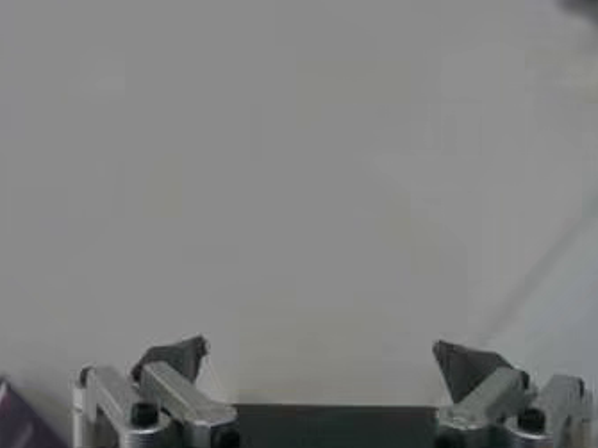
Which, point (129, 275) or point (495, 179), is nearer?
point (495, 179)

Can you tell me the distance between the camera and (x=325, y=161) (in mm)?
694

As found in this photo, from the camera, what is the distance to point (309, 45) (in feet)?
2.224

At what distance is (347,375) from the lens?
0.727 metres

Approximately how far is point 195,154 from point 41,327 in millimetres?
312

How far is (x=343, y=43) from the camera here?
67.3 cm

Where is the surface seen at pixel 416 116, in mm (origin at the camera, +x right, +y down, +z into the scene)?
(135, -123, 674)

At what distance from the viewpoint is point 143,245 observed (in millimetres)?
739

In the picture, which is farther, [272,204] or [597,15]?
[272,204]

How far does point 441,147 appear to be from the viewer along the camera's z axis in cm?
67.5

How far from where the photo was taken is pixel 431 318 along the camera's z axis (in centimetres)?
70.5

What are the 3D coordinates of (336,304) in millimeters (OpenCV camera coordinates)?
(45, 97, 717)

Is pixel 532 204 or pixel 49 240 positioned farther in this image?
pixel 49 240

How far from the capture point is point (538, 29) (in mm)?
643

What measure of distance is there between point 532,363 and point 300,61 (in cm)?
41.4

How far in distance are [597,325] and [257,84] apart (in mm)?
439

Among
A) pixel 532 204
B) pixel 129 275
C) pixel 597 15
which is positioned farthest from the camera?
pixel 129 275

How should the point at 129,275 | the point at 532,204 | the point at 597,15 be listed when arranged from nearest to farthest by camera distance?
the point at 597,15 → the point at 532,204 → the point at 129,275

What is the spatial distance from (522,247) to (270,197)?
0.299 m

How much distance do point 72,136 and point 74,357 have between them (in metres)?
0.288

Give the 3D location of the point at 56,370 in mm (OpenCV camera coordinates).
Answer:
(-322, 194, 780)

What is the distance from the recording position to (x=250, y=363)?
742 millimetres

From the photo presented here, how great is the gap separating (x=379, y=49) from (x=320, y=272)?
10.60 inches
